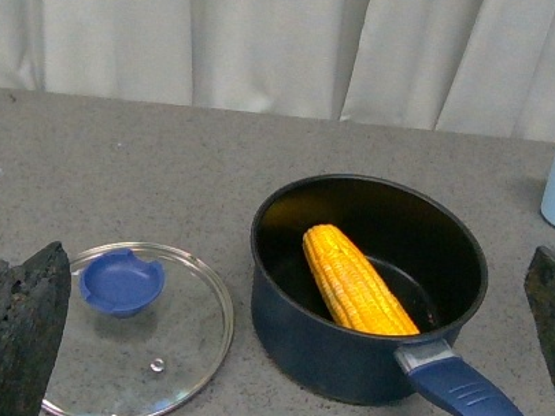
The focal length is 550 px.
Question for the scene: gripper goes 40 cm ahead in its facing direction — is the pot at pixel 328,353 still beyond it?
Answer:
no
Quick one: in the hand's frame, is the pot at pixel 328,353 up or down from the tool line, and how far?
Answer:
down by 21.4 cm
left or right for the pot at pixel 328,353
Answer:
right
